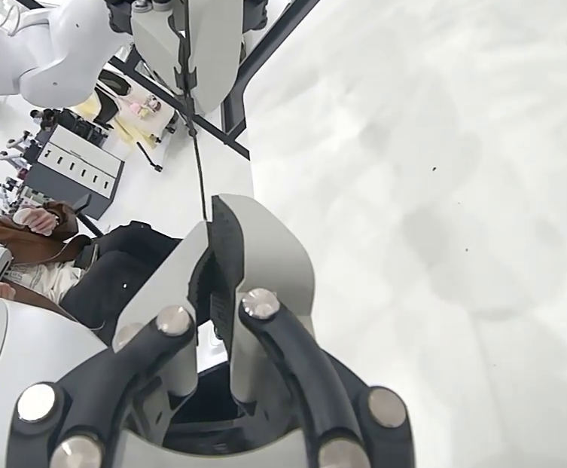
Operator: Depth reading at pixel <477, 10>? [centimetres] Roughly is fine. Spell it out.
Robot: Twenty-seven centimetres.
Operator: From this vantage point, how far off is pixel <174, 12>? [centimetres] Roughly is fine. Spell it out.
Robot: Sixteen centimetres.
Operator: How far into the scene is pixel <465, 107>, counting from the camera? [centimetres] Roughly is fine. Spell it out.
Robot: Twenty-four centimetres.
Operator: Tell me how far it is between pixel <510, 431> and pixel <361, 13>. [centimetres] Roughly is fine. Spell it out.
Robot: Thirty-eight centimetres.
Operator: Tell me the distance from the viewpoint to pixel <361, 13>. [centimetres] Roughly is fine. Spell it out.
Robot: Thirty-eight centimetres.
